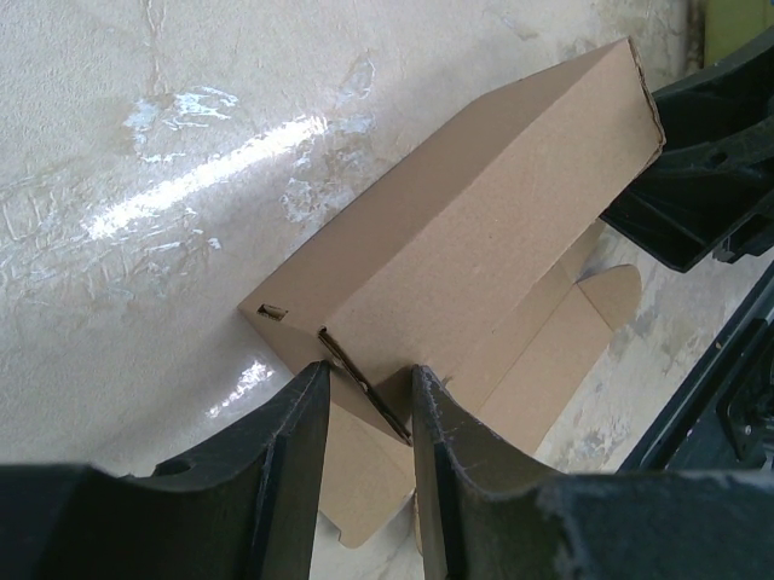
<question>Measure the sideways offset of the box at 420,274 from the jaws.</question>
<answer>1.6 centimeters to the right</answer>
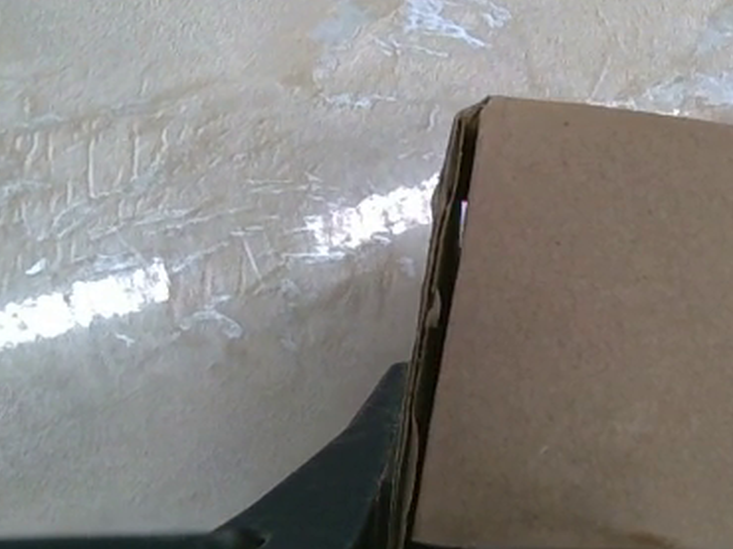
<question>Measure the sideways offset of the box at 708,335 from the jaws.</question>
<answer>3.1 centimeters to the right</answer>
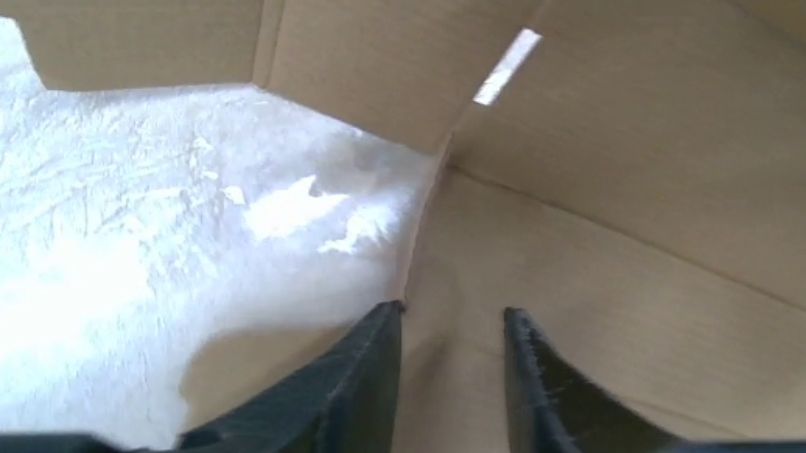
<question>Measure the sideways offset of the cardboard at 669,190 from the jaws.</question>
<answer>6.1 centimeters to the right</answer>
